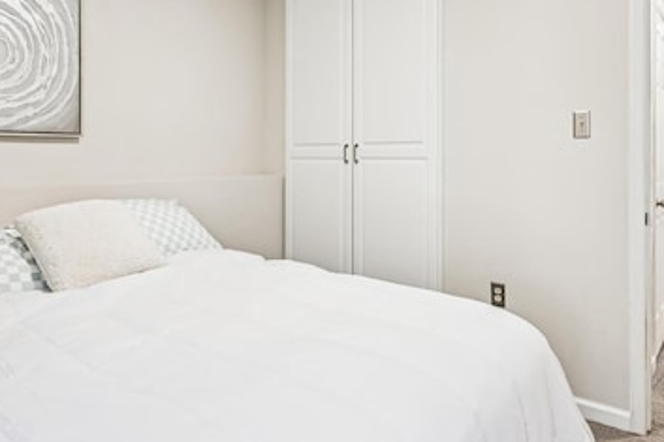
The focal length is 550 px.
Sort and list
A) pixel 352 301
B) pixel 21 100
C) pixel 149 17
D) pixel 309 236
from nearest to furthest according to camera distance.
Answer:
pixel 352 301, pixel 21 100, pixel 149 17, pixel 309 236

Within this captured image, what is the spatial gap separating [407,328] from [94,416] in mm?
841

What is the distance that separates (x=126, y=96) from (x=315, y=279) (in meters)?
1.51

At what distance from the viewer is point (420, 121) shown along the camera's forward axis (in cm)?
294

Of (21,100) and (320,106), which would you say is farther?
(320,106)

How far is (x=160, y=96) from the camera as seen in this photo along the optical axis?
2.96m

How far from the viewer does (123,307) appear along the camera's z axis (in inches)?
68.9

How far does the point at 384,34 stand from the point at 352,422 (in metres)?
2.41

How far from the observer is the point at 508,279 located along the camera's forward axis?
2.78m

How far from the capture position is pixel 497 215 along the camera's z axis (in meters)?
2.77

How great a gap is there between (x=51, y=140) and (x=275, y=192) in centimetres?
145

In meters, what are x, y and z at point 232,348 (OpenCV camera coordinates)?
(-0.25, 0.31, 1.40)

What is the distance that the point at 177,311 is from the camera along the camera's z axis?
67.5 inches

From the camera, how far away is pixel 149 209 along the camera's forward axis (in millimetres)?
2594

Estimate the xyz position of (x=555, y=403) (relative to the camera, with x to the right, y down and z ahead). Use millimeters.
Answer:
(607, 490, 1596)

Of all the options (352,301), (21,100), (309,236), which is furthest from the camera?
(309,236)

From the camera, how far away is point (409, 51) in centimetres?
293

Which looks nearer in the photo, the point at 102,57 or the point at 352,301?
the point at 352,301

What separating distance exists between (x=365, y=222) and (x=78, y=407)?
2264mm

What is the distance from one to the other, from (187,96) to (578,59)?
2.06 m

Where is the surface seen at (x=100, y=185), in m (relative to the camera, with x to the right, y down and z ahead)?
(-1.14, -0.18, 2.63)

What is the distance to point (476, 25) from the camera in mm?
2709

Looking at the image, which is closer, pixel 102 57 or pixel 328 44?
pixel 102 57
